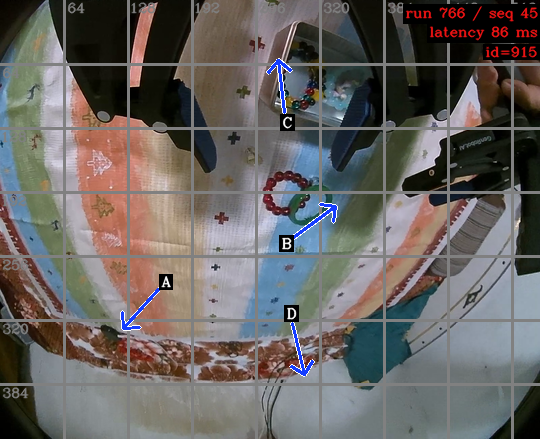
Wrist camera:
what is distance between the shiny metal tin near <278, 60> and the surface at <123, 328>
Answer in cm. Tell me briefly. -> Around 72.9 cm, point to point.
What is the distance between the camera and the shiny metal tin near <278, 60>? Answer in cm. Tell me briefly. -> About 17.2 cm from the camera.
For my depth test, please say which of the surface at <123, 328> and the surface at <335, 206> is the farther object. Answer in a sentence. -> I'd go with the surface at <123, 328>.
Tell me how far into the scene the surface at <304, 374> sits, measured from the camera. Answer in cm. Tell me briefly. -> About 78.8 cm from the camera.
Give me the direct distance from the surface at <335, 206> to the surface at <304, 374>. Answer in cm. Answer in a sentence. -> They're about 90.2 cm apart.
